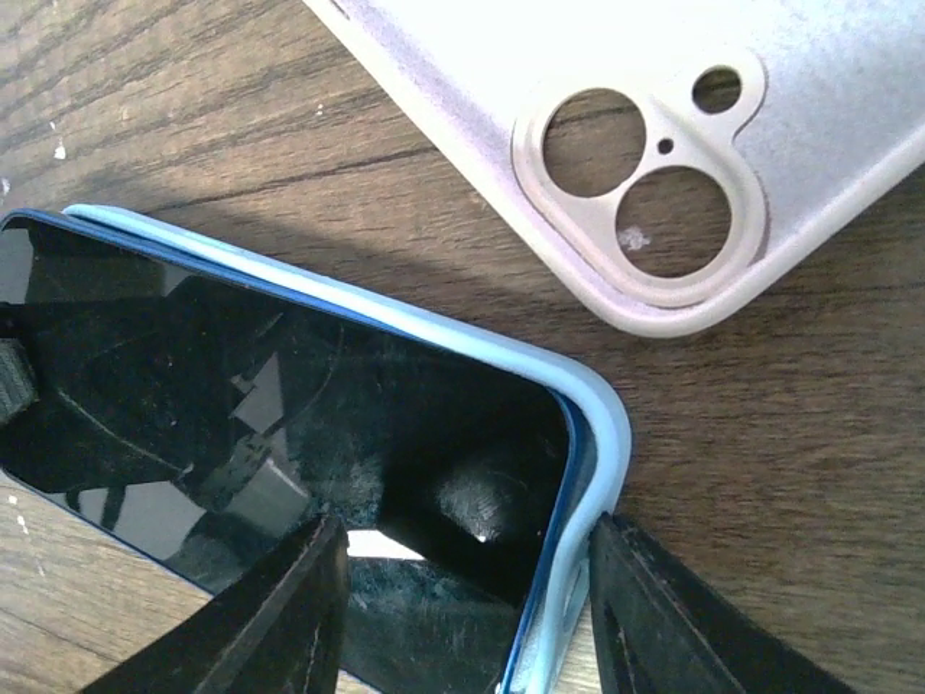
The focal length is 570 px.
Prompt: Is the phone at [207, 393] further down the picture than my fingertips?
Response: No.

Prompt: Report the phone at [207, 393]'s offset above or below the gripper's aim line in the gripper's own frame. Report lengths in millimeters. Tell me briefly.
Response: Jog 13 millimetres up.

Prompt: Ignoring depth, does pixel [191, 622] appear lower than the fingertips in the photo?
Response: Yes.

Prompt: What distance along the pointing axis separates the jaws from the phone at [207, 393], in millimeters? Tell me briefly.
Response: 29 millimetres from the fingertips.

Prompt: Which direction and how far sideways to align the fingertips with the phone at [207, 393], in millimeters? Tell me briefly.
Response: Looks like 54 millimetres left.

